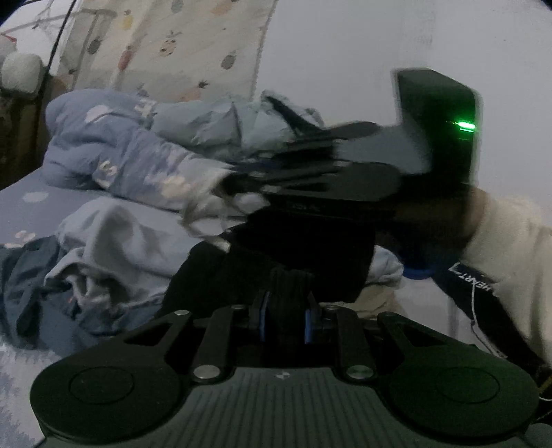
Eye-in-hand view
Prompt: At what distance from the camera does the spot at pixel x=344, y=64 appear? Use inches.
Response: 45.8

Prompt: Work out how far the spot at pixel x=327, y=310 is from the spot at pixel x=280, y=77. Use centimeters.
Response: 132.0

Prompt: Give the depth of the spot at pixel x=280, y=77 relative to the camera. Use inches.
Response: 44.6

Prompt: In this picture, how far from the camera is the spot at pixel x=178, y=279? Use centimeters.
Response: 36.1

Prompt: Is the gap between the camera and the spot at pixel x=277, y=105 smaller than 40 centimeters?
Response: No.

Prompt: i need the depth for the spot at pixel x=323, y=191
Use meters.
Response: 0.146

